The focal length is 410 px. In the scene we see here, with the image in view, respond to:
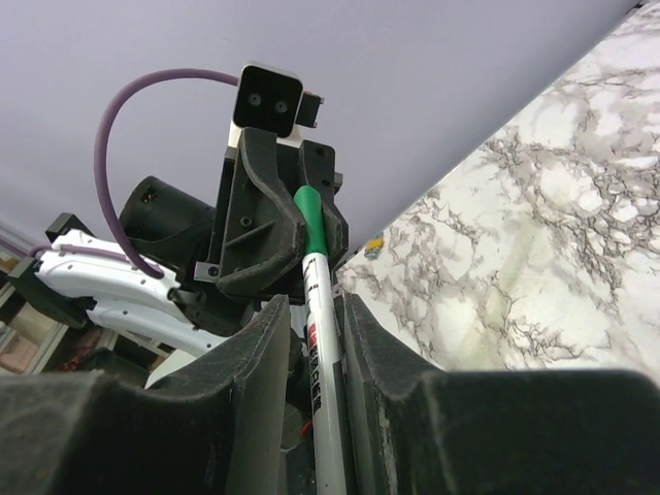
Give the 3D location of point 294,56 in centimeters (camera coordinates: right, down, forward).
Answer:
(-5.8, -29.5, 61.4)

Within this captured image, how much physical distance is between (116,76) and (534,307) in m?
0.641

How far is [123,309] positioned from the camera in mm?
477

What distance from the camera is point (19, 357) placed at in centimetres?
202.4

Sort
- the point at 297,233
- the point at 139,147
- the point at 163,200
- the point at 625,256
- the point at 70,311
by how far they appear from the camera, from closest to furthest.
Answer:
1. the point at 297,233
2. the point at 163,200
3. the point at 625,256
4. the point at 70,311
5. the point at 139,147

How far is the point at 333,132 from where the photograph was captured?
26.92 inches

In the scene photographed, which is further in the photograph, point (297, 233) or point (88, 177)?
point (88, 177)

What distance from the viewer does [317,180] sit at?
0.233 m

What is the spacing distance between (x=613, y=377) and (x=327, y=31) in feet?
2.182

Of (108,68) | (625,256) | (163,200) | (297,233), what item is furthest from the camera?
(108,68)

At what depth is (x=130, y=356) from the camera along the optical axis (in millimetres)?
2597

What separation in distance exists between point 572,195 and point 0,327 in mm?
2581

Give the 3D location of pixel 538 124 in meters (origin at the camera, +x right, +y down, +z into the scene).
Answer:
(0.311, -0.189, 0.606)

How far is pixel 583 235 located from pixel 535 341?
0.134 metres

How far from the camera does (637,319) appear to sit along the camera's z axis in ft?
1.169

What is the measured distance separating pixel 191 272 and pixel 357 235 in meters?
0.492

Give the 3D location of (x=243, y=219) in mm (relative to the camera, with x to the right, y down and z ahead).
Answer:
(-50, -17, 227)

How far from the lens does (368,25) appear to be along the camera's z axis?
609mm

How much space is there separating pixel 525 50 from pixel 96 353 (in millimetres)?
2684

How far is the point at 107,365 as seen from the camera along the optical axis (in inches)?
94.93

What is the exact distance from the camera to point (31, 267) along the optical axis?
16.46 inches

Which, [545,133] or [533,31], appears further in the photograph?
[533,31]

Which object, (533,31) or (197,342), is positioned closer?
(197,342)
